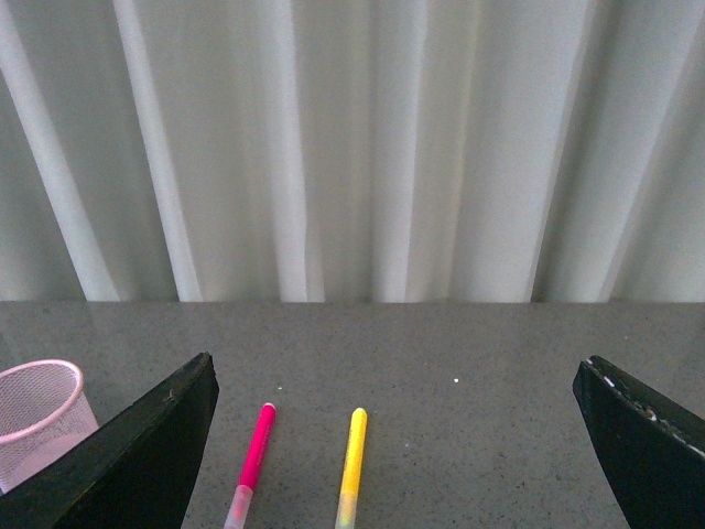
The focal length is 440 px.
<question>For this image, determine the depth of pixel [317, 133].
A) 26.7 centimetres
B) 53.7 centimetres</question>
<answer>B) 53.7 centimetres</answer>
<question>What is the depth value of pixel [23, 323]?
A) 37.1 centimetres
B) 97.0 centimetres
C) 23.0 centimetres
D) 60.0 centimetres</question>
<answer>D) 60.0 centimetres</answer>
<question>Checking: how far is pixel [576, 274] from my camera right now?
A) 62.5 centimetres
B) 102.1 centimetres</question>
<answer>A) 62.5 centimetres</answer>
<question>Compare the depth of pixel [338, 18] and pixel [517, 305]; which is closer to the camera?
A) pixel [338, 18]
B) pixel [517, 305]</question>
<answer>A) pixel [338, 18]</answer>
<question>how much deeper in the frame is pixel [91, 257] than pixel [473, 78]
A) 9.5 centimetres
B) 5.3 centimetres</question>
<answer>A) 9.5 centimetres</answer>
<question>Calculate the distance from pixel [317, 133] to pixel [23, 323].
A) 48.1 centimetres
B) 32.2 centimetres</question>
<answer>A) 48.1 centimetres</answer>
